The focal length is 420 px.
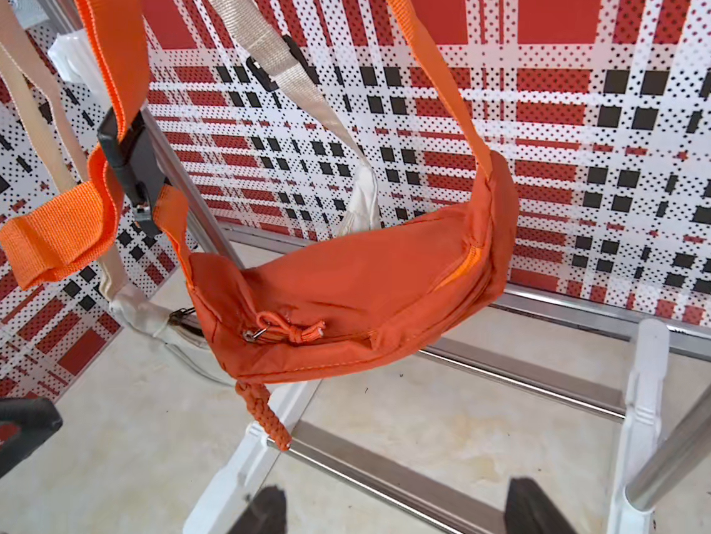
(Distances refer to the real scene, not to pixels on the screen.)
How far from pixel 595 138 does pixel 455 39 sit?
0.170 m

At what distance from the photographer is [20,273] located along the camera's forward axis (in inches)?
9.85

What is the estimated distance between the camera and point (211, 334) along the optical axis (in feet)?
0.999

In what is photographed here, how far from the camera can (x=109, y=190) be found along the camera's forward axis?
0.783 feet

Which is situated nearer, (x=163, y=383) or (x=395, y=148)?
(x=395, y=148)

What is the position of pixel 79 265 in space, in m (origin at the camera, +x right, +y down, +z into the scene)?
(-0.159, -0.001, 0.259)

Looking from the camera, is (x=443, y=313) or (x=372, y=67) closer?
(x=443, y=313)

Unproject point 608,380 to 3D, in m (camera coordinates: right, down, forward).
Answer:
(0.293, 0.122, 0.457)

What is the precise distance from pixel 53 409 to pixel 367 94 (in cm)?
42.5

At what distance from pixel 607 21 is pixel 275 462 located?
53.4cm

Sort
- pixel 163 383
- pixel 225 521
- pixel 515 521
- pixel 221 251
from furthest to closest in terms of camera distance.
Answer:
1. pixel 163 383
2. pixel 225 521
3. pixel 221 251
4. pixel 515 521

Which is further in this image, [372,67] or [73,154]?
[372,67]

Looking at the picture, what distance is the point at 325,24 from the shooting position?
471 millimetres

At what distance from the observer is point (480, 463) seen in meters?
0.440

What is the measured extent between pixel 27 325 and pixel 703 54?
878 mm

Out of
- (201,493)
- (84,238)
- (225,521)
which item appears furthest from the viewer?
(201,493)

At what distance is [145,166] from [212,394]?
415mm

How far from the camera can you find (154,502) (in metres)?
0.511

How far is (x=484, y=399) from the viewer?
48.3 centimetres

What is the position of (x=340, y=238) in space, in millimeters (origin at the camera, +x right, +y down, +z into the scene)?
(-11, -23, 375)

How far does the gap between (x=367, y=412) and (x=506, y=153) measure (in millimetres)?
332

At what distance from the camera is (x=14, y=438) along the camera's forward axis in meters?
0.202

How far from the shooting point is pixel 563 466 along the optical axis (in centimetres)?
41.6
